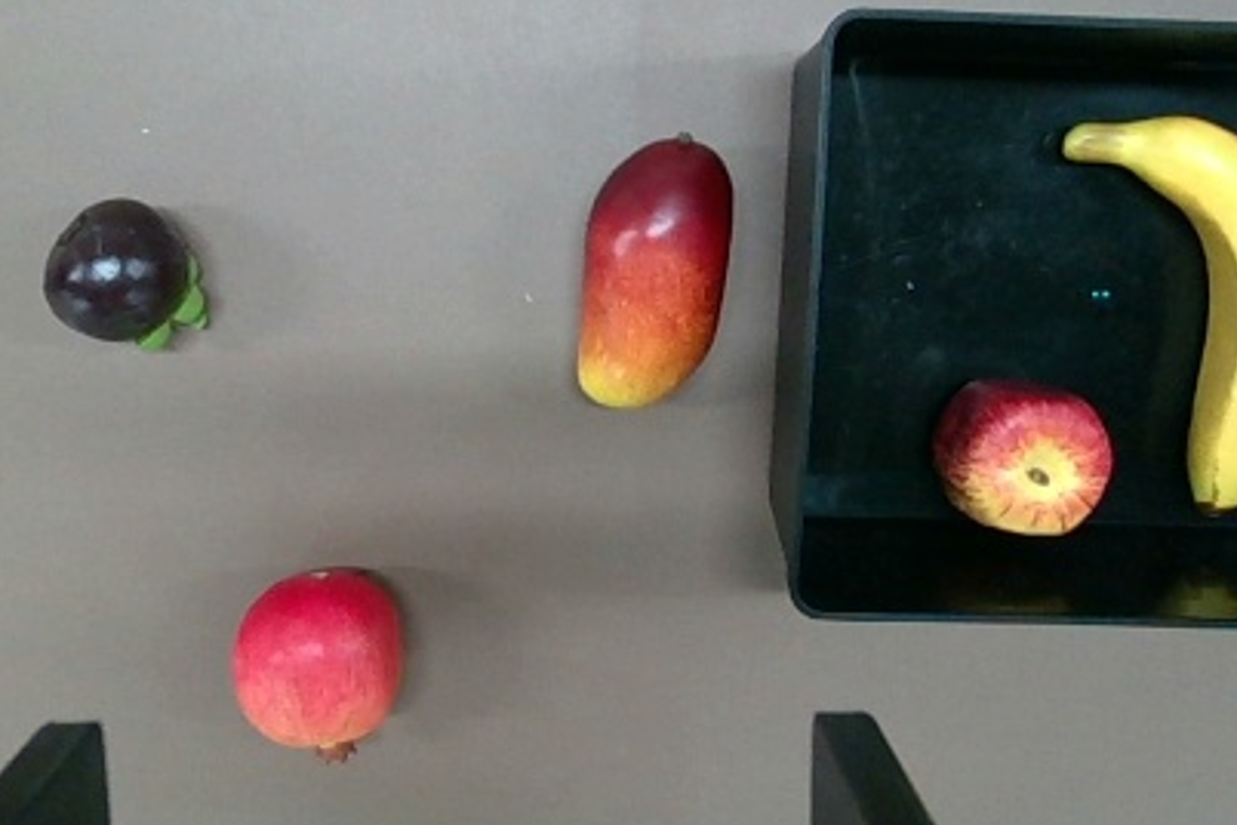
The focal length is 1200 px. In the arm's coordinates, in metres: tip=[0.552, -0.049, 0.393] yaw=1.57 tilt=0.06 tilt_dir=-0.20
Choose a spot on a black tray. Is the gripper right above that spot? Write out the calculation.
Black tray: pixel (841, 315)
Going straight down, the gripper lands at: (531, 298)
Error right in the picture ≈ 0.146 m
Error up in the picture ≈ -0.011 m
Picture right, in the arm's axes = (cos(yaw), sin(yaw)) = (cos(1.57), sin(1.57)) = (0.001, 1.000)
Picture up, in the arm's axes = (-sin(yaw), cos(yaw)) = (-1.000, 0.001)
Move = error right × picture right + error up × picture up = 0.146 × (0.001, 1.000) + (-0.011) × (-1.000, 0.001) = (0.011, 0.146) m
Goal = tip + move = (0.552, -0.049) + (0.011, 0.146) = (0.563, 0.097) m
Distance to move = √(0.011² + 0.146²) = 0.146 m
Lined up (within 0.02 m)? 0.146 ≥ 0.02, so no
